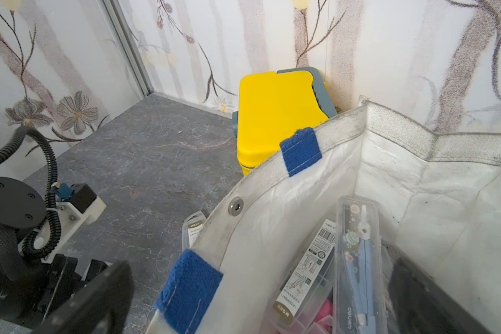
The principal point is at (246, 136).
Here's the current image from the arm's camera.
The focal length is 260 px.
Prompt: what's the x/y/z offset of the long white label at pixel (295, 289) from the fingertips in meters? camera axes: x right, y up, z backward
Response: 0.041, -0.104, -0.175

